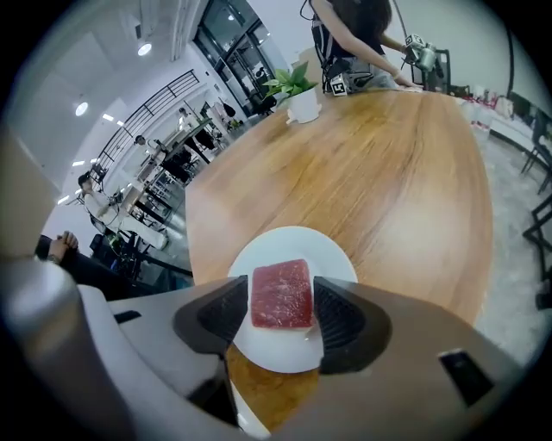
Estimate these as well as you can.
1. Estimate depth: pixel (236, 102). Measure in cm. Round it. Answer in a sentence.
Looking through the camera, pixel (236, 102) is about 448 cm away.
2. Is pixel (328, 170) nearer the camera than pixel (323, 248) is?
No
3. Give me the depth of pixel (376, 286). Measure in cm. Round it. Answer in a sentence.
From where the picture was taken, pixel (376, 286) is about 10 cm away.
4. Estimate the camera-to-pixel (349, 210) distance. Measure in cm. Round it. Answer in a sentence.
The range from the camera to pixel (349, 210) is 16 cm.
